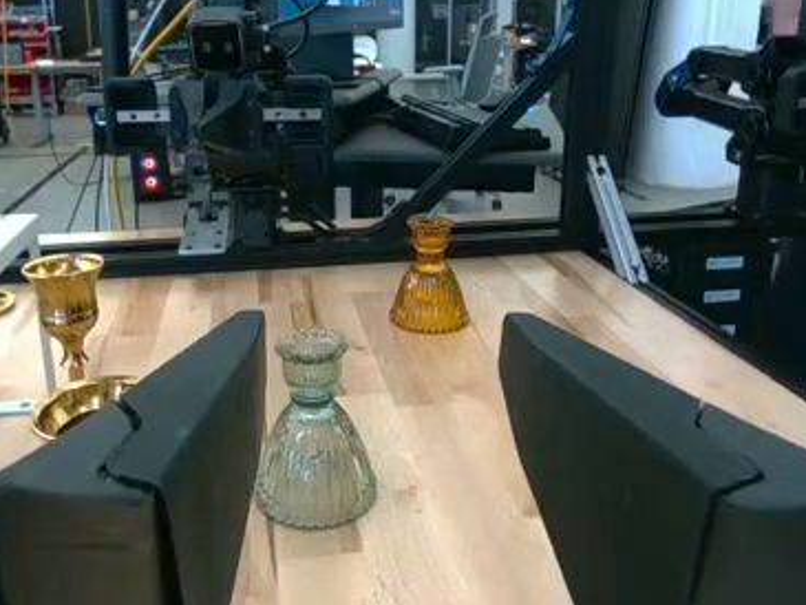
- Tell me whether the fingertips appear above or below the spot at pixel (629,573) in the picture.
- above
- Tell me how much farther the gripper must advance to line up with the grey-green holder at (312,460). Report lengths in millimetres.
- ~221 millimetres
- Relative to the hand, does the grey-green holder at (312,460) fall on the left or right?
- left
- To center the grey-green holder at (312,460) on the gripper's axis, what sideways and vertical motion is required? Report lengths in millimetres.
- left: 16 millimetres; down: 200 millimetres
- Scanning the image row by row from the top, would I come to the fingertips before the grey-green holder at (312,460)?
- yes
